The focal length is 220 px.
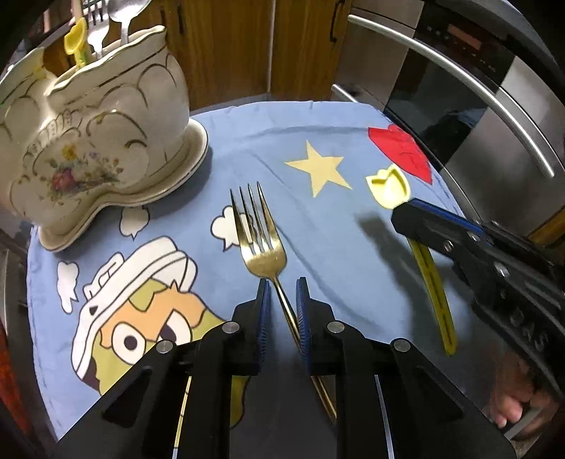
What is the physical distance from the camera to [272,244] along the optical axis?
0.14 metres

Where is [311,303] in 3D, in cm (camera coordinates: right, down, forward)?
(1.3, 3.3, 9.7)

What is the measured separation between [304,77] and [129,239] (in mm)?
766

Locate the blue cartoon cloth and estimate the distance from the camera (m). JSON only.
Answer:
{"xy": [338, 116], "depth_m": 0.210}

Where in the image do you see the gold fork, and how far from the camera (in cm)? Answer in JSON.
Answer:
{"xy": [263, 247], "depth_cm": 13.7}

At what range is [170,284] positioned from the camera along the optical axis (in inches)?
4.83

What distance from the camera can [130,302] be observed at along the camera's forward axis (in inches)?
4.50

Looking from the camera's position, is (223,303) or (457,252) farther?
(223,303)

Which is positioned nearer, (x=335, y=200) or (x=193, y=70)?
(x=335, y=200)

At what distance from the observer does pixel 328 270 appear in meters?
0.14

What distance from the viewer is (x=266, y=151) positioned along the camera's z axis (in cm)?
17.0

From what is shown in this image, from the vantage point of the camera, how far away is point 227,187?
6.16 inches

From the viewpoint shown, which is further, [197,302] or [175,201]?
[175,201]

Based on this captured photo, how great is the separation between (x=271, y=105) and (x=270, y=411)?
26.5cm

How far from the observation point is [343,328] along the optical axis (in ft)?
0.25

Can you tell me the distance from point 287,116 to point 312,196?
0.10m

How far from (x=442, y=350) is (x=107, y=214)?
0.936 feet

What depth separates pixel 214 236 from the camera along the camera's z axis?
14.0cm

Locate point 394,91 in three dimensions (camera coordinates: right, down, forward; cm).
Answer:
(24.3, -30.8, 35.2)
